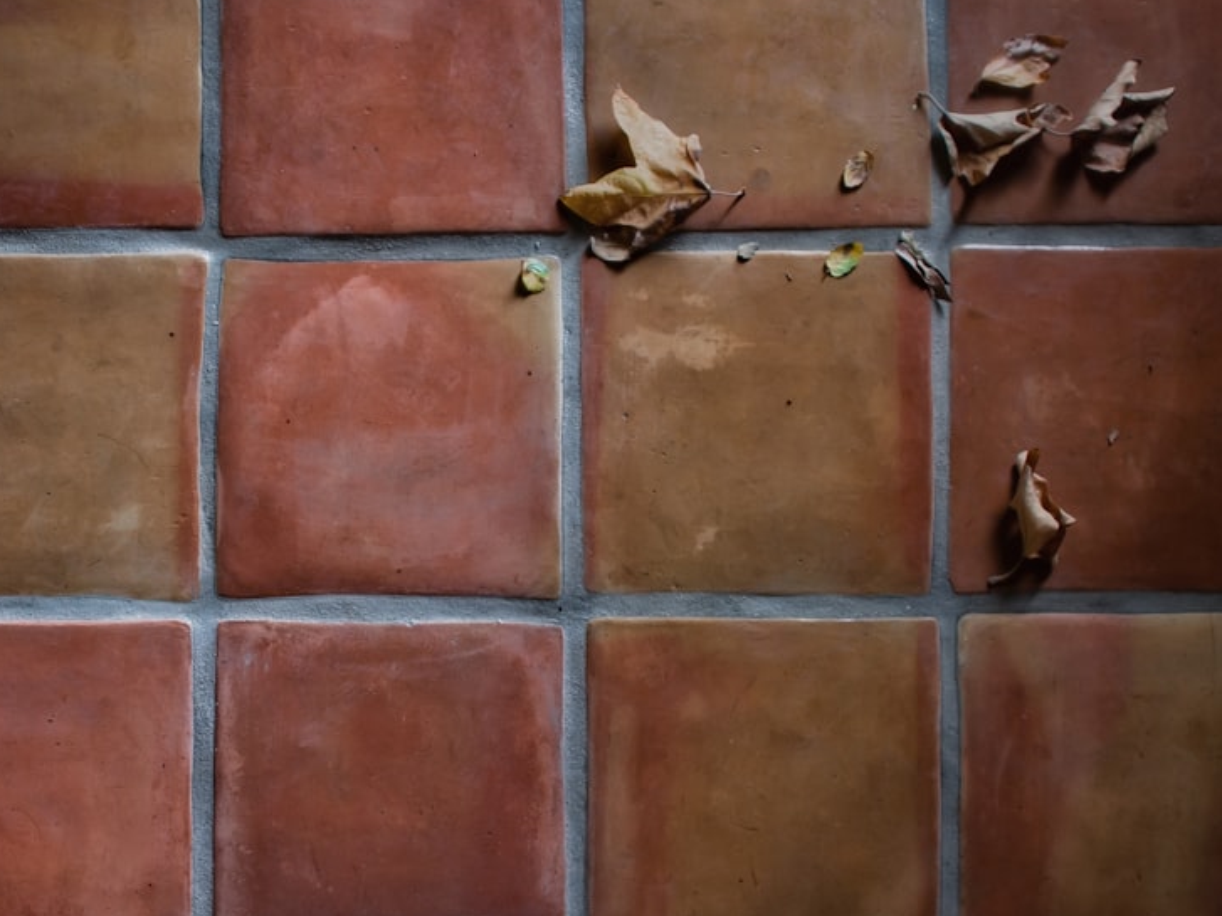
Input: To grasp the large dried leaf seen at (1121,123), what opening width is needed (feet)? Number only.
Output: 0.2
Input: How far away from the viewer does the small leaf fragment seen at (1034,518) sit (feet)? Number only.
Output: 5.1
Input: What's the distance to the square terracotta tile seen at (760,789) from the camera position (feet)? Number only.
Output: 5.1
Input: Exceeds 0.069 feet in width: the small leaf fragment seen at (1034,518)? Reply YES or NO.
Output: YES.
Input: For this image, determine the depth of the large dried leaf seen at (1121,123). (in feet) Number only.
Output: 5.1
